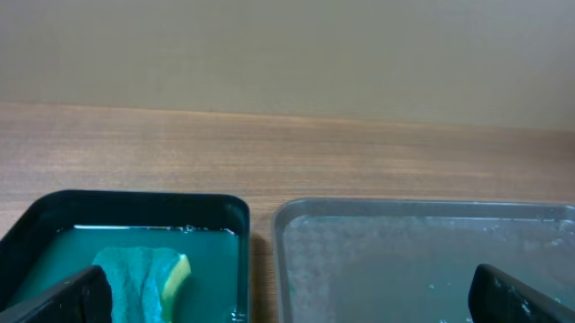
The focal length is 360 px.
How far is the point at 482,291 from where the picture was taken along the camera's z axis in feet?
0.294

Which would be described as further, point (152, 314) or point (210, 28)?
point (210, 28)

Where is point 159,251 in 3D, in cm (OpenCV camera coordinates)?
(-9.9, 6.9, 28.0)

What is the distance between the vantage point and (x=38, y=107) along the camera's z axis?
55.6 centimetres

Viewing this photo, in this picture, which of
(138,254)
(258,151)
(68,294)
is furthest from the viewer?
(258,151)

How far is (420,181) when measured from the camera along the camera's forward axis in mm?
480

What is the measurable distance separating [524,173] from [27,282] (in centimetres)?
61.4

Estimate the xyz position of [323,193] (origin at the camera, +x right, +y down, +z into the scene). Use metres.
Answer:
(0.044, 0.039, 0.435)

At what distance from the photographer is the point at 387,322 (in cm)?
28.4

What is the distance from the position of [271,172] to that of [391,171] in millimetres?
167

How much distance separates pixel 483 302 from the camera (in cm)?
8.9

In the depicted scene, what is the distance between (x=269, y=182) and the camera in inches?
17.38

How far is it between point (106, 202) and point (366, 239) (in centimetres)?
25.2

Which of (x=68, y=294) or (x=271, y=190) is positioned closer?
(x=68, y=294)

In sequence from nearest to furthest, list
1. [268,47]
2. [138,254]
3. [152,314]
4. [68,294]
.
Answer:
[68,294] < [152,314] < [138,254] < [268,47]

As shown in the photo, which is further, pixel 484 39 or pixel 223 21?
pixel 484 39

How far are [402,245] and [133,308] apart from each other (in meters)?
0.251

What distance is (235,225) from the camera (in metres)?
0.348

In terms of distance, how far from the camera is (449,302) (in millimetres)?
307

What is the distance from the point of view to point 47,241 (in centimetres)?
31.5

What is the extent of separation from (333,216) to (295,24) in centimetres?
31.1

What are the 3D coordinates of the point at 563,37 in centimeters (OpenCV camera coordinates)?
(46.6, -21.0, 59.4)

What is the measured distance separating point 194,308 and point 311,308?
0.298ft
